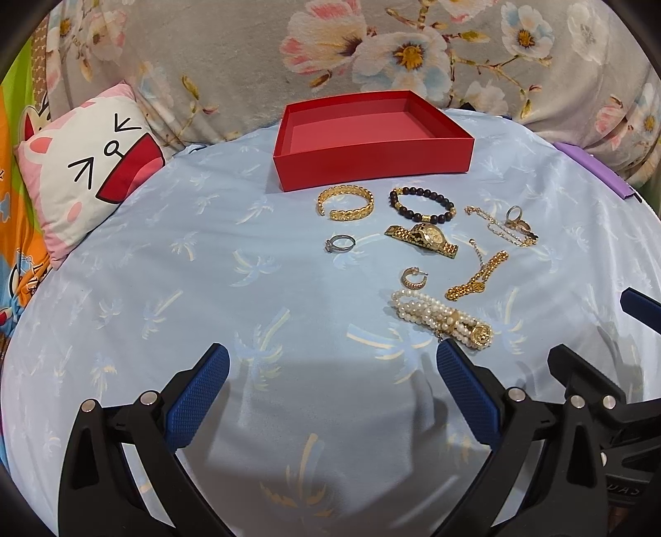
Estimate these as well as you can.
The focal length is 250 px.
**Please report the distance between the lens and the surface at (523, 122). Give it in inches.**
16.4 inches

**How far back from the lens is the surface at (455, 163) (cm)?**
26.9 centimeters

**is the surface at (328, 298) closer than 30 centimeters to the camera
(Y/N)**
Y

